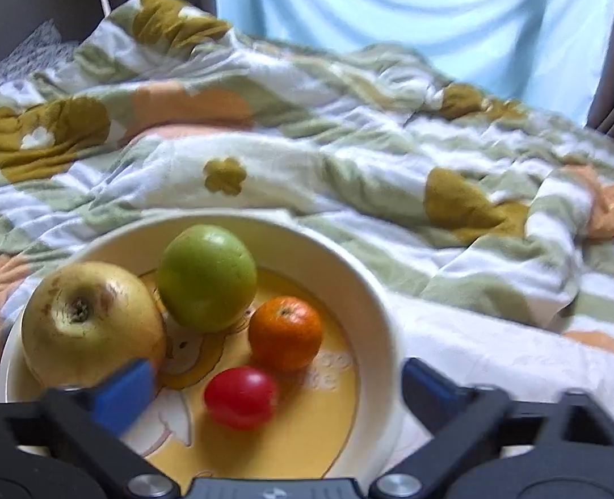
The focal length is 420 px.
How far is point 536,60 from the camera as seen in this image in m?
1.10

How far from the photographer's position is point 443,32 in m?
1.15

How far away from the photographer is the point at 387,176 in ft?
1.99

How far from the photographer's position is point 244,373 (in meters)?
0.18

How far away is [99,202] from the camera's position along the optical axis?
1.938ft

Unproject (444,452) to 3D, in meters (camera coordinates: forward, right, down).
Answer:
(0.063, 0.024, 0.034)

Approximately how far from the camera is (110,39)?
0.81 metres

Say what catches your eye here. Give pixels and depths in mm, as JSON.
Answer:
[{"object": "cream bowl", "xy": [373, 306], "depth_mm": 208}, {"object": "large yellow apple", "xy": [92, 326], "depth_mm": 154}, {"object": "red tomato", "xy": [242, 398], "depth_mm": 170}, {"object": "green apple", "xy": [208, 277], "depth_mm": 195}]

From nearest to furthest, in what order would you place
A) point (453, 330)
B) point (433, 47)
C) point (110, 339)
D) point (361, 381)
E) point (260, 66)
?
point (110, 339) < point (361, 381) < point (453, 330) < point (260, 66) < point (433, 47)

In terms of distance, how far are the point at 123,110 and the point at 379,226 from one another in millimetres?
514

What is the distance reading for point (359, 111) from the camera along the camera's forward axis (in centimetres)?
75.1

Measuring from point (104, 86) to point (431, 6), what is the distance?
96.9 cm

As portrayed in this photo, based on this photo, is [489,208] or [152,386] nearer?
[152,386]

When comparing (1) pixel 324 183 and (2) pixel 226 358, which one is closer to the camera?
(2) pixel 226 358

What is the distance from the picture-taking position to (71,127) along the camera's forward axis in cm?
70.6

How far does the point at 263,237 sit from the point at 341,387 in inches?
3.86

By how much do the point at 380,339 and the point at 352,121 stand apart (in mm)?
610

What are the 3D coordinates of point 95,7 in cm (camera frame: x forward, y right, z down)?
(116.1, -71.3, -85.6)
